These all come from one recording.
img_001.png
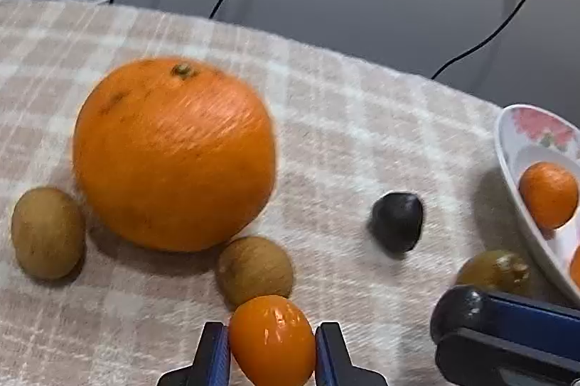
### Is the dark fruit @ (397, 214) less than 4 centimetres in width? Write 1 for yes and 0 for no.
1

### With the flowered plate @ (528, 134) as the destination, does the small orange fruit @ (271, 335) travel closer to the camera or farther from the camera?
farther

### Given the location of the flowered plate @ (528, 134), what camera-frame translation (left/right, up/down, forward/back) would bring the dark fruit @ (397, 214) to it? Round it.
right by 12 centimetres, up by 5 centimetres, forward by 7 centimetres

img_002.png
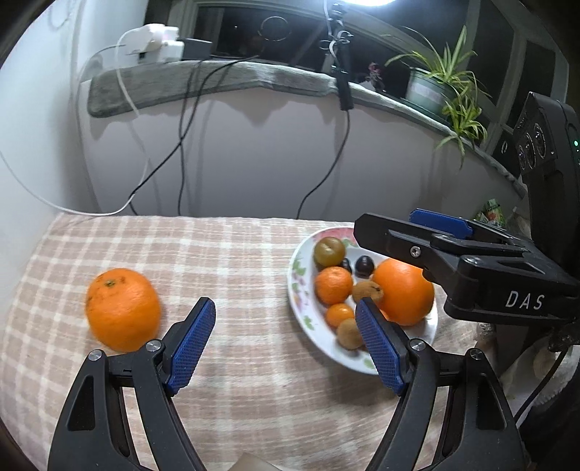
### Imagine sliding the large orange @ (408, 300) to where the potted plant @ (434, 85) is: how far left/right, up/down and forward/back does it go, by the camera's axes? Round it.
right by 24 centimetres, up by 43 centimetres, forward by 16 centimetres

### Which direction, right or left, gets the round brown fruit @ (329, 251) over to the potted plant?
right

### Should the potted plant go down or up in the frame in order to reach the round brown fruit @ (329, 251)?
down

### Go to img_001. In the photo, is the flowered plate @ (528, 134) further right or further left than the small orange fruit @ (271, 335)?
right

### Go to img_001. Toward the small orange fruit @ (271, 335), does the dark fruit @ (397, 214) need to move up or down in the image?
down

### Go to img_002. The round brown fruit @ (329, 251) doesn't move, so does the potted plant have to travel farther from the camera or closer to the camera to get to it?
closer

